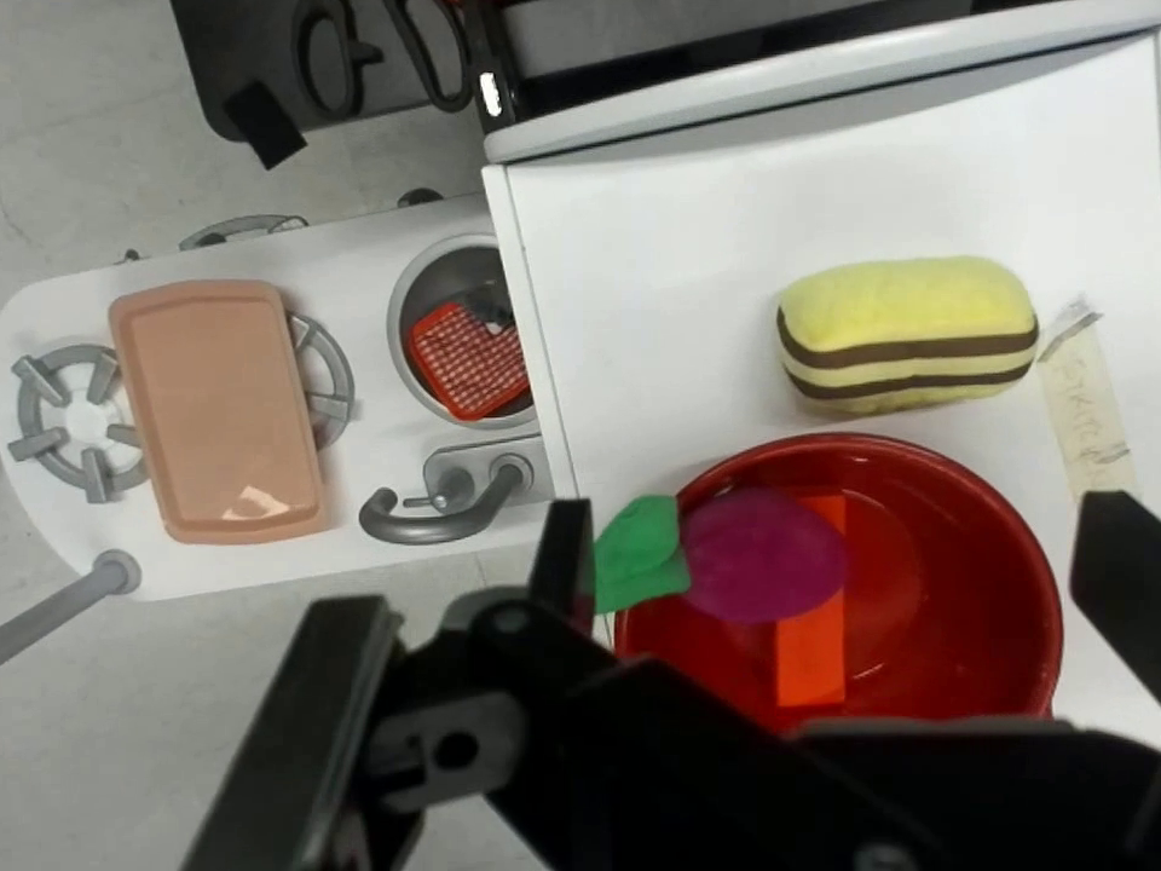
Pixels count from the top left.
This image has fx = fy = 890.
* **longest side of the salmon-pink tray @ (218, 410):** 22.4 cm
* **width across the salmon-pink tray @ (218, 410):** 14.9 cm
* **the burner grates @ (97, 473) camera range:** 77.0 cm
* **3D dist the yellow-and-brown striped plush @ (910, 327) to the glossy red bowl @ (975, 586):** 10.9 cm
* **the sink @ (433, 284) distance from lens:** 74.0 cm
